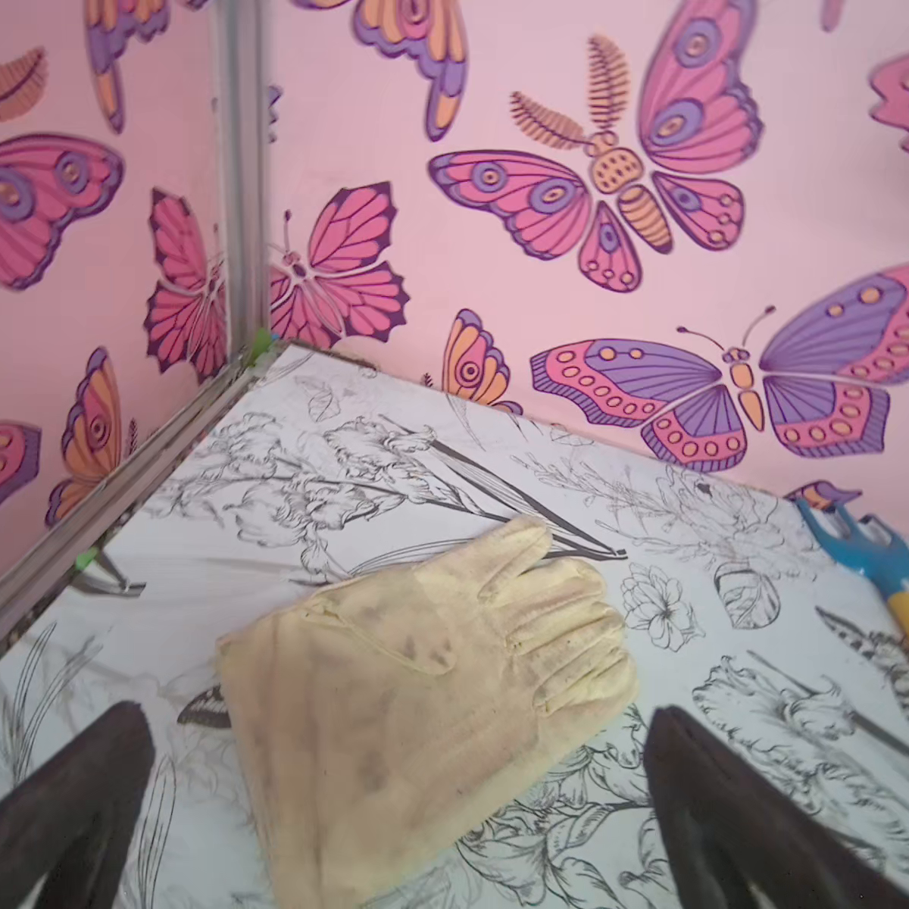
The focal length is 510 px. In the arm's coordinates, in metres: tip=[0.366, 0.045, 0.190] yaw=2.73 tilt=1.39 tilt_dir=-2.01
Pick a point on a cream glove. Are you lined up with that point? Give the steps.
Cream glove: at (417, 689)
Spot straight below the gripper: below the picture
Offset right in the picture ≈ 0.041 m
Offset up in the picture ≈ 0.100 m
Picture right, in the arm's axes = (cos(yaw), sin(yaw)) = (cos(2.73), sin(2.73)) = (-0.916, 0.400)
Picture up, in the arm's axes = (-sin(yaw), cos(yaw)) = (-0.400, -0.916)
Move = offset right · picture right + offset up · picture up = 0.041 · (-0.916, 0.400) + 0.100 · (-0.400, -0.916) = (-0.078, -0.075) m
Target = tip + move = (0.366, 0.045) + (-0.078, -0.075) = (0.288, -0.030) m
Distance to move = √((-0.078)² + (-0.075)²) = 0.108 m
Lined up (within 0.02 m)? 0.108 ≥ 0.02, so no
